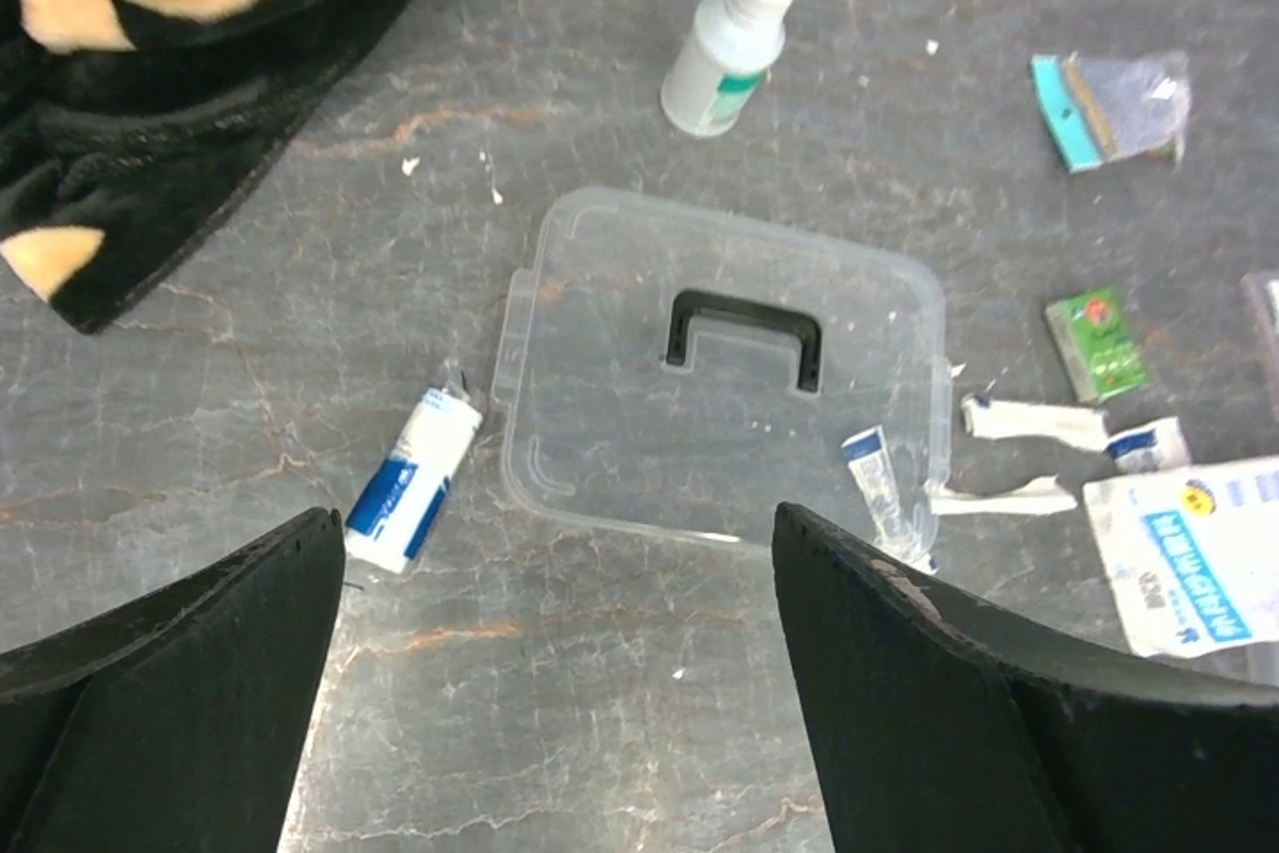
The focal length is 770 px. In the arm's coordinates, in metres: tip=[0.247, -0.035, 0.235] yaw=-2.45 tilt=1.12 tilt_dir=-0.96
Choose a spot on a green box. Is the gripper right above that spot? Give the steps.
Green box: at (1093, 338)
Where the gripper would land: (483, 575)
Gap right in the image ≈ 0.331 m
Gap up in the image ≈ 0.125 m
Image right, in the arm's axes = (cos(yaw), sin(yaw)) = (cos(-2.45), sin(-2.45)) = (-0.770, -0.638)
Image up, in the arm's axes = (-sin(yaw), cos(yaw)) = (0.638, -0.770)
Move = gap right × image right + gap up × image up = 0.331 × (-0.770, -0.638) + 0.125 × (0.638, -0.770) = (-0.175, -0.307) m
Target = tip + move = (0.247, -0.035) + (-0.175, -0.307) = (0.072, -0.342) m
Distance to move = √((-0.175)² + (-0.307)²) = 0.353 m
Lined up (within 0.02 m)? 0.353 ≥ 0.02, so no
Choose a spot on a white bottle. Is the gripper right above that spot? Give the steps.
White bottle: at (732, 48)
Where the gripper would land: (483, 575)
Gap right in the image ≈ 0.109 m
Gap up in the image ≈ 0.240 m
Image right, in the arm's axes = (cos(yaw), sin(yaw)) = (cos(-2.45), sin(-2.45)) = (-0.770, -0.638)
Image up, in the arm's axes = (-sin(yaw), cos(yaw)) = (0.638, -0.770)
Move = gap right × image right + gap up × image up = 0.109 × (-0.770, -0.638) + 0.240 × (0.638, -0.770) = (0.069, -0.254) m
Target = tip + move = (0.247, -0.035) + (0.069, -0.254) = (0.316, -0.289) m
Distance to move = √(0.069² + (-0.254)²) = 0.263 m
Lined up (within 0.02 m)? 0.263 ≥ 0.02, so no
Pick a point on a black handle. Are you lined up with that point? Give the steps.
Black handle: at (695, 302)
Where the gripper would land: (483, 575)
Gap right in the image ≈ 0.100 m
Gap up in the image ≈ 0.130 m
Image right, in the arm's axes = (cos(yaw), sin(yaw)) = (cos(-2.45), sin(-2.45)) = (-0.770, -0.638)
Image up, in the arm's axes = (-sin(yaw), cos(yaw)) = (0.638, -0.770)
Move = gap right × image right + gap up × image up = 0.100 × (-0.770, -0.638) + 0.130 × (0.638, -0.770) = (0.006, -0.164) m
Target = tip + move = (0.247, -0.035) + (0.006, -0.164) = (0.253, -0.199) m
Distance to move = √(0.006² + (-0.164)²) = 0.164 m
Lined up (within 0.02 m)? 0.164 ≥ 0.02, so no
